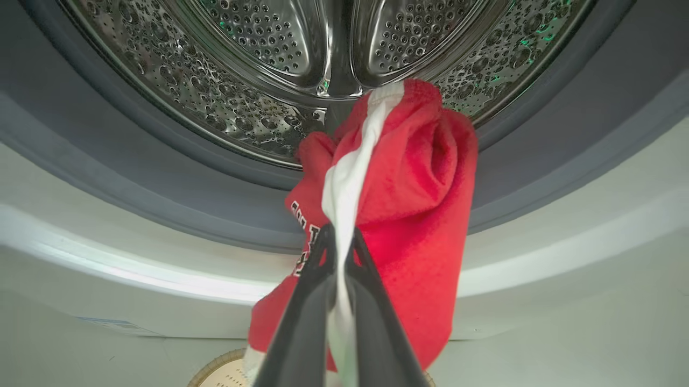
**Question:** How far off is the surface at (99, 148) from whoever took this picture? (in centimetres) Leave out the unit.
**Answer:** 13.1

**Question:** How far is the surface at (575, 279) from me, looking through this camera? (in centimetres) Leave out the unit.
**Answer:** 17.0

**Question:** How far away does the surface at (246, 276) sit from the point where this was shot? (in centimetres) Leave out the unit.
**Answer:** 19.8

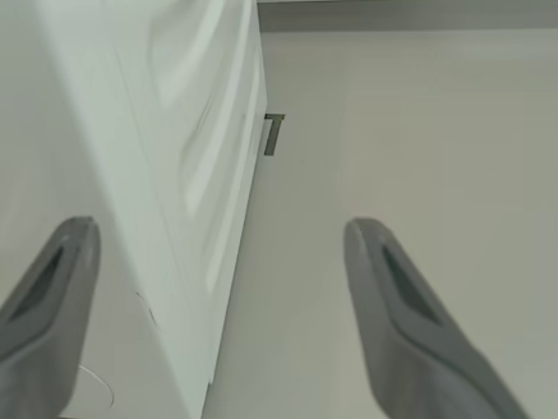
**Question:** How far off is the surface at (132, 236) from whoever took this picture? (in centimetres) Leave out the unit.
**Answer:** 32.4

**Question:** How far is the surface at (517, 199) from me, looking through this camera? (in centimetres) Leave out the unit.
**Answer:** 67.1

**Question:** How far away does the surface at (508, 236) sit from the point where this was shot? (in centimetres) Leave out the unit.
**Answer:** 63.4

